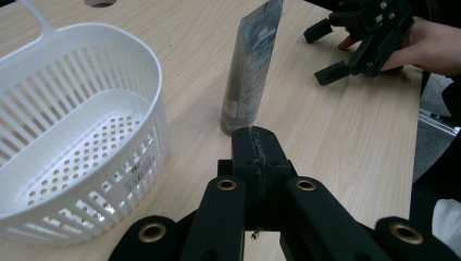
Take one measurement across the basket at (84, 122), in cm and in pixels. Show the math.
Real size: about 17.1 cm
Opposite edges: (83, 24), (83, 240)
Size in the image = 240 - 24 = 216 px
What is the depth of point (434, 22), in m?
0.297
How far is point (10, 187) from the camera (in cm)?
19.5
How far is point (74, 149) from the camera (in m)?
0.235
